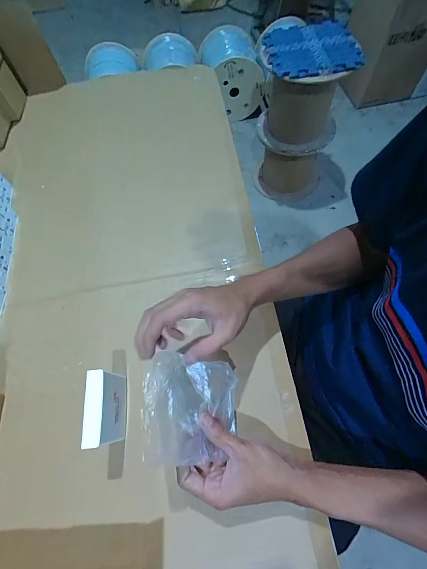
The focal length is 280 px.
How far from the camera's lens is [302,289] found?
1.313 ft

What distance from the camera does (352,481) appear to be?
0.32 metres

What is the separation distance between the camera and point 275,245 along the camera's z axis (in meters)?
1.40

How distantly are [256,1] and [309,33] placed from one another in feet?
4.75

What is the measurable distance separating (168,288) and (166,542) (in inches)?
13.60

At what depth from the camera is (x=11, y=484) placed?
0.38 metres

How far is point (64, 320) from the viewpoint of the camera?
47.6 centimetres

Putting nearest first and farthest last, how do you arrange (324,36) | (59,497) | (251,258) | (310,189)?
(59,497), (251,258), (324,36), (310,189)

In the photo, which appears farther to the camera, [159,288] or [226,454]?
[159,288]

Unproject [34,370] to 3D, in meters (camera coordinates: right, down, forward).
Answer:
(-0.279, 0.135, 0.439)

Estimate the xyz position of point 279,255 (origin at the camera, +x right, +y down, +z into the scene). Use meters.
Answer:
(0.325, -0.143, 1.385)

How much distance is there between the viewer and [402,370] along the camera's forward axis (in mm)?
334

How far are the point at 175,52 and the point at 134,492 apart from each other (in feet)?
6.51

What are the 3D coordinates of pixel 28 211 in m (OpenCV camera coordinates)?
(-0.393, -0.155, 0.597)

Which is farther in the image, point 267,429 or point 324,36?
point 324,36

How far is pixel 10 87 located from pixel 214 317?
79.0 centimetres

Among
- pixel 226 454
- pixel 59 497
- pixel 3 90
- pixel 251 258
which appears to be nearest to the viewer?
pixel 226 454

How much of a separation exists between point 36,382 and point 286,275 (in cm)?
40.8

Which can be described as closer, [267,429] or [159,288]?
[267,429]

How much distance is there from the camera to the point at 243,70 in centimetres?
155.1

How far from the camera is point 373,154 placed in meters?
1.92

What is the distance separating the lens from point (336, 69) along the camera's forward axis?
97.8 centimetres

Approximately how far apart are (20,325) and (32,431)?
0.17 meters
